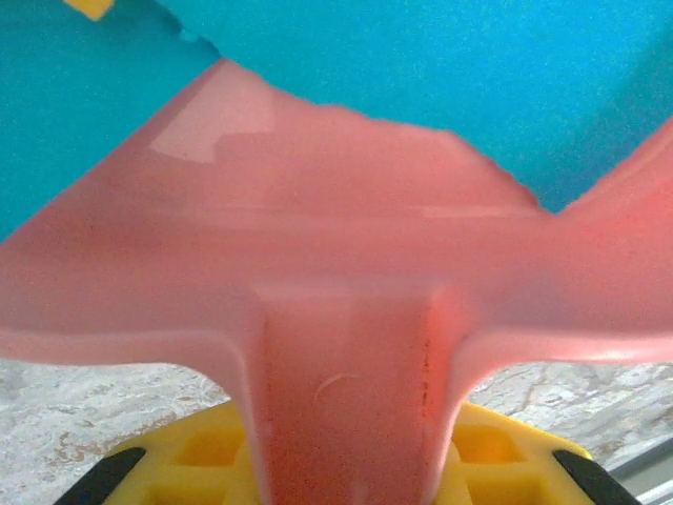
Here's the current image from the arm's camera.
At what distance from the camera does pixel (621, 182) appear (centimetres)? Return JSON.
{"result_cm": 6.8}
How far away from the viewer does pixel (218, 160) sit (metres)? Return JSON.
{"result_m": 0.070}
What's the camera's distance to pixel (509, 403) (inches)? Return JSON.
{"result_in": 6.8}
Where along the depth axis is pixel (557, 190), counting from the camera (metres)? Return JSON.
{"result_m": 0.070}
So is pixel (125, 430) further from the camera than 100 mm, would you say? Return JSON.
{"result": true}
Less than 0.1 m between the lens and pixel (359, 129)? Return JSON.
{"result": true}
